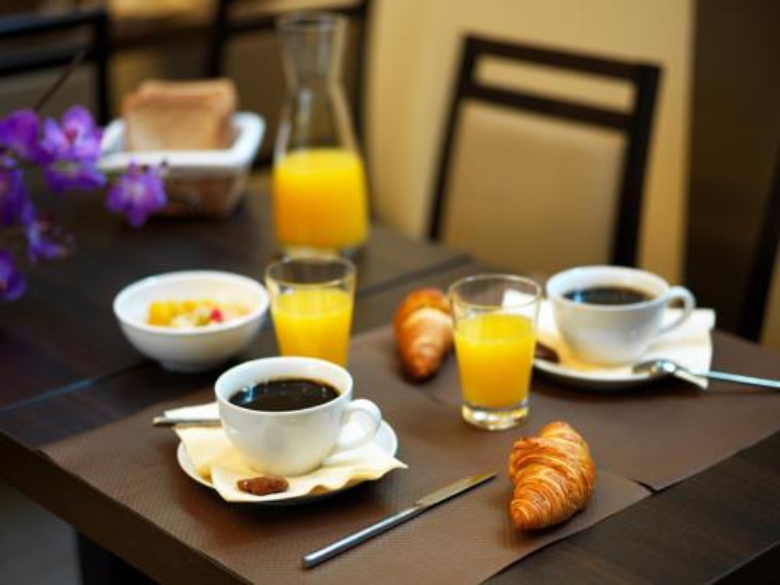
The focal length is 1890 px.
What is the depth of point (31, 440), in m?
1.412
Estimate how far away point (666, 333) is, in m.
1.520
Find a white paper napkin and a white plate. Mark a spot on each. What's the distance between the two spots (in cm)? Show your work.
White paper napkin: pixel (237, 468), depth ≈ 131.5 cm
White plate: pixel (379, 440), depth ≈ 136.1 cm
Gap in the image plane ≈ 10.0 cm
Depth gap = 136.1 - 131.5 = 4.6 cm
Total distance = sqrt(gap in the image plane^2 + depth gap^2) = sqrt(10.0^2 + 4.6^2) = 11.0 cm
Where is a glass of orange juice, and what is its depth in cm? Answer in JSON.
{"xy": [495, 347], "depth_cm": 138.8}
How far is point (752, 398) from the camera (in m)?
1.443
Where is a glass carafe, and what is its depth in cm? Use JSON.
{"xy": [317, 144], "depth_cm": 183.0}
